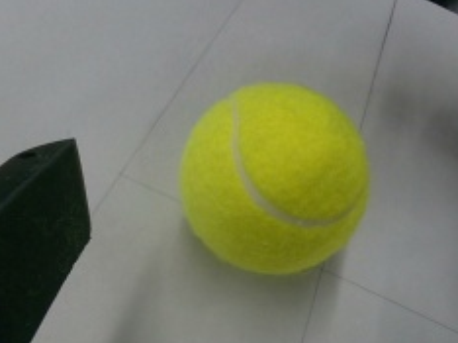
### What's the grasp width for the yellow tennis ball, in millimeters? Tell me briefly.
The yellow tennis ball: about 60 mm.

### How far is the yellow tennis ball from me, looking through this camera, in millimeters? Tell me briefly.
Roughly 121 mm from the viewpoint.

